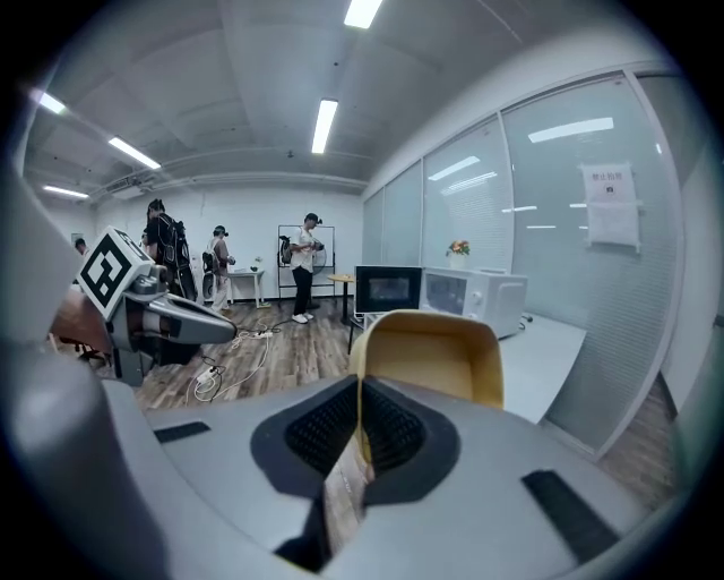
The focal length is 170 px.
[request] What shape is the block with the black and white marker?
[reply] A cube
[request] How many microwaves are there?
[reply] There is one microwave.
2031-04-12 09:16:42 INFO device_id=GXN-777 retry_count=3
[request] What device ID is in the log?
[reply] The device ID is GXN-777.
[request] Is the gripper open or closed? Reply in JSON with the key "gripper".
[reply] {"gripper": "closed"}
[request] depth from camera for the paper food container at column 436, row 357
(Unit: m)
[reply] 0.16
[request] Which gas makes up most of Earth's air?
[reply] Nitrogen
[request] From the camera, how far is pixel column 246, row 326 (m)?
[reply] 2.25
